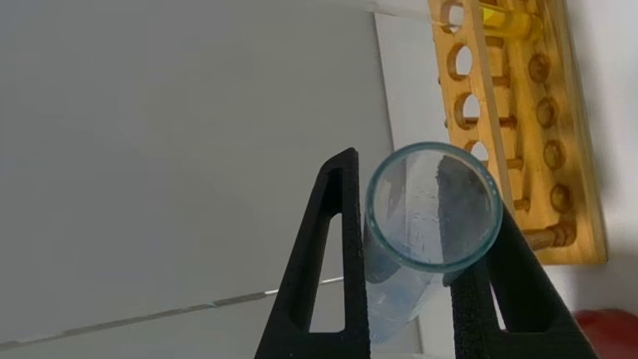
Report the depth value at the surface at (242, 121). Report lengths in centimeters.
roughly 46.6 centimeters
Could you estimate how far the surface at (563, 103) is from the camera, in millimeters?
roughly 332 millimeters
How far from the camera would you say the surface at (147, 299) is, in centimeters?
roughly 41.4 centimeters
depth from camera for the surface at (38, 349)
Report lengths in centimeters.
roughly 38.2 centimeters
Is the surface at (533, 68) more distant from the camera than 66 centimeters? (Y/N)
N
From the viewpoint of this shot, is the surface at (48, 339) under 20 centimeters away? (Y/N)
N
